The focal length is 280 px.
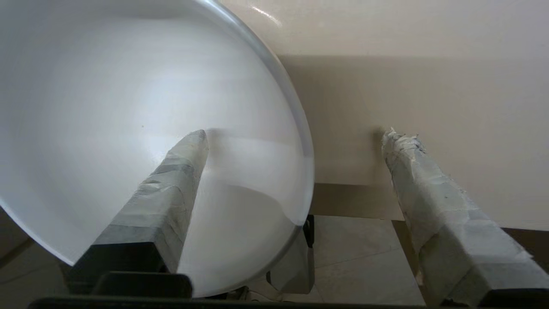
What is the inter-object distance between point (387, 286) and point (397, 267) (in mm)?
139

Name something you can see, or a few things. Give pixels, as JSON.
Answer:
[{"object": "dish", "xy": [129, 107]}, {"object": "worktop", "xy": [407, 64]}]

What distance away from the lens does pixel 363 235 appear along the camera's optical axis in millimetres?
1314

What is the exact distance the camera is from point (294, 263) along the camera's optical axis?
109.4 cm

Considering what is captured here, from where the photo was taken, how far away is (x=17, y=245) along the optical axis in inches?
41.73

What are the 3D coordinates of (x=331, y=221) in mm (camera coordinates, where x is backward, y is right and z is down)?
(-1296, 255, 301)

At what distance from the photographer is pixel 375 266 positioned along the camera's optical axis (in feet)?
4.553

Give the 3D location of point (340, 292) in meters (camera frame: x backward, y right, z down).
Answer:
(-1.490, 0.343, 0.725)

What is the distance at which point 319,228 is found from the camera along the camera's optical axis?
4.325ft

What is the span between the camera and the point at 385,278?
1415 millimetres

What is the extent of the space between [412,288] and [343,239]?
18.72 inches

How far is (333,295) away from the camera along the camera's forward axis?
4.936ft

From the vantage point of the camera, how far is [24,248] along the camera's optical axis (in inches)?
42.41

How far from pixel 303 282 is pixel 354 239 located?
34.9cm
